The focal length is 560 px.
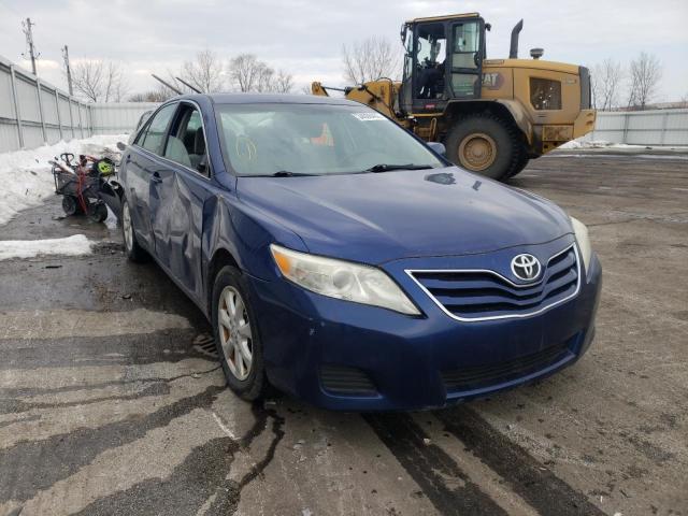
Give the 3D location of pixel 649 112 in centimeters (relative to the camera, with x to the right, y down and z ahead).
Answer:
(1687, -804, 3094)

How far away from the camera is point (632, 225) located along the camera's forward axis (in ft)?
24.3

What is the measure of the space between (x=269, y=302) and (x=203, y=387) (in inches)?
34.8

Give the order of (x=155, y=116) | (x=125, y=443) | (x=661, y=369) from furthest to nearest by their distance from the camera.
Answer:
1. (x=155, y=116)
2. (x=661, y=369)
3. (x=125, y=443)

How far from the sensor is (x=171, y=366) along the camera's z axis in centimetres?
326

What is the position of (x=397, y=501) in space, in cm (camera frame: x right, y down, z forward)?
(20, 92, 212)

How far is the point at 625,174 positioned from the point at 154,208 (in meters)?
13.4

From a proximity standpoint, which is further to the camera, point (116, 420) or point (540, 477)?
point (116, 420)

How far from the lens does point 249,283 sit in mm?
2525

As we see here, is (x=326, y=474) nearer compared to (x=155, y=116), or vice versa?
(x=326, y=474)

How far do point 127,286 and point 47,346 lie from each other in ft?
4.19

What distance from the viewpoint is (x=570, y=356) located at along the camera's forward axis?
8.70 ft

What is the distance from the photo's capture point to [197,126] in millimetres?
3742

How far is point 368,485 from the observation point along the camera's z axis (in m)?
2.21

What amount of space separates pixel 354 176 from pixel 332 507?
187 cm

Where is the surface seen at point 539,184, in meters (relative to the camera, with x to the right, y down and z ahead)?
(4.32, -1.63, 12.41)

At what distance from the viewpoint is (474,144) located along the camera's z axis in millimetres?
11445

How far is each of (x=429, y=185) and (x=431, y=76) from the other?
9.26 meters

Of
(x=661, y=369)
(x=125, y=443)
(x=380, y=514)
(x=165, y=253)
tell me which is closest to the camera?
(x=380, y=514)

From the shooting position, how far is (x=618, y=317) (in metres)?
3.98

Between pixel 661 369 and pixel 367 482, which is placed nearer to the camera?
pixel 367 482

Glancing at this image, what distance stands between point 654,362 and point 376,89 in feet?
36.2

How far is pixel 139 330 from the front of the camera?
12.5 ft
